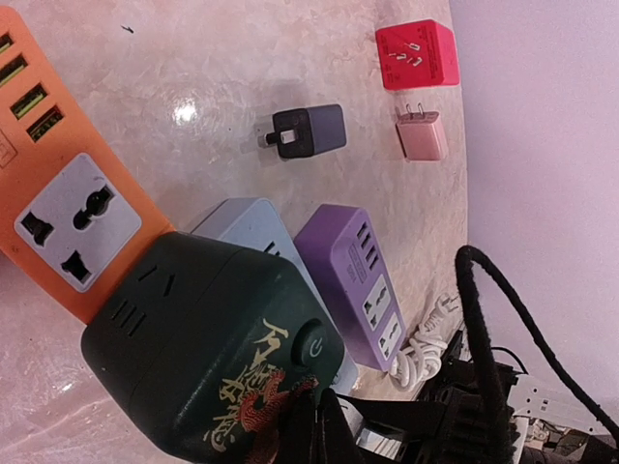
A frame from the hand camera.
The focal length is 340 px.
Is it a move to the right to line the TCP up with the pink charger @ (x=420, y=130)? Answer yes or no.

Yes.

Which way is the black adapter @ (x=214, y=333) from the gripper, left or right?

Left.

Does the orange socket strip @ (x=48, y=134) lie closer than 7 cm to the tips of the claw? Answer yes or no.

No.

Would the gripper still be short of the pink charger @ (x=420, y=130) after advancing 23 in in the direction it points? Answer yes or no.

No.

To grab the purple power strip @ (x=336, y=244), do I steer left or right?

Right.

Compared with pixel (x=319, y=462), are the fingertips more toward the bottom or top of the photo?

Top.

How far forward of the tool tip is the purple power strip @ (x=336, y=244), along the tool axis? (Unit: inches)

About 4.6 in.

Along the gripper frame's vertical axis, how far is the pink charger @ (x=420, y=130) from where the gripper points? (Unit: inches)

1.6 in up.

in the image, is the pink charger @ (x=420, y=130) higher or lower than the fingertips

Higher.

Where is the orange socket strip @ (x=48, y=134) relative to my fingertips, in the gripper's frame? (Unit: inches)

3.2 in left / 3.1 in up / 0.9 in forward.

